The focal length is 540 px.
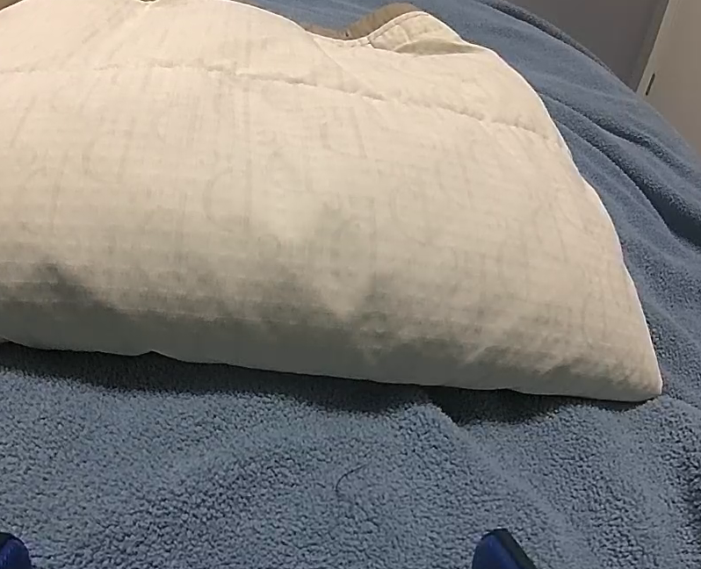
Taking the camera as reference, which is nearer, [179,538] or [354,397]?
[179,538]

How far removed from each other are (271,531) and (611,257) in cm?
15.8

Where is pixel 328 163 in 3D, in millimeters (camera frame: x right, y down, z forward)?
(-6, -35, 154)

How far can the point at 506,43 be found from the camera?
51.4 cm

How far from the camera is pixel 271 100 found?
0.164 metres

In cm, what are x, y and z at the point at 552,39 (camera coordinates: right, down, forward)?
(23.0, -27.8, 53.7)

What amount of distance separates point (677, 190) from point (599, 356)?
28.3 centimetres

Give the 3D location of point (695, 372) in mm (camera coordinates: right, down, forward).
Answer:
(181, 35, 241)

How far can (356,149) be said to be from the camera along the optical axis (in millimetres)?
161

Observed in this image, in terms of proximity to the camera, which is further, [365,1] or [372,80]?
[365,1]

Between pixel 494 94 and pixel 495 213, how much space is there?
0.079 metres

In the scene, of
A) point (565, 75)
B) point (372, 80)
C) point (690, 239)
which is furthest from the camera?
point (565, 75)

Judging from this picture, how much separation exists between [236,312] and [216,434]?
32mm

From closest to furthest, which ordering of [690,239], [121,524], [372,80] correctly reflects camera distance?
1. [121,524]
2. [372,80]
3. [690,239]

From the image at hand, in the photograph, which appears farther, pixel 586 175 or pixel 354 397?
pixel 586 175

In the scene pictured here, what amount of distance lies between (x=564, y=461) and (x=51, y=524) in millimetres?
152

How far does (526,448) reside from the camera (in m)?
0.166

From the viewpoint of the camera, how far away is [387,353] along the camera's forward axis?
15.5cm

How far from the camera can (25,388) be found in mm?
132

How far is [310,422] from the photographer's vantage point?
0.479 feet

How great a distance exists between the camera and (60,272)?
128 millimetres

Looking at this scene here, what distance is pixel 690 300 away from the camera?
0.934ft

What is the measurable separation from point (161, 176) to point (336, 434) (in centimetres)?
8.4
